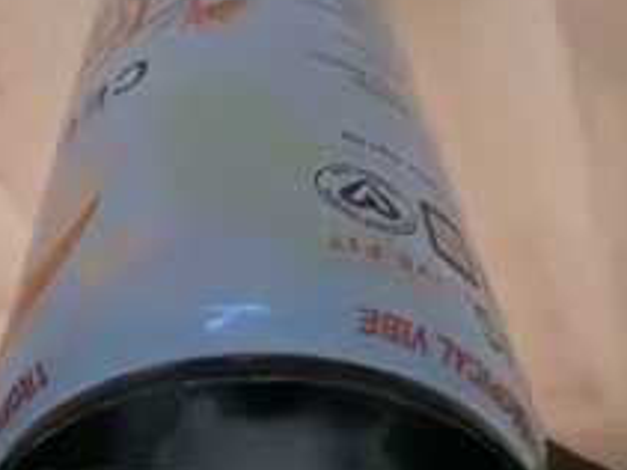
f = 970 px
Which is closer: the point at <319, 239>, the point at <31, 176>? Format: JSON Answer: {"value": "point at <319, 239>"}
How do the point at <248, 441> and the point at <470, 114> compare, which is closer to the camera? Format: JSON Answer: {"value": "point at <248, 441>"}
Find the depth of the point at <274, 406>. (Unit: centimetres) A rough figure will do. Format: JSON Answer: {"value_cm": 8}
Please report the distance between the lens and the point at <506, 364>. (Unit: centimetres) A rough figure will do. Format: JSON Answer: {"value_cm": 9}
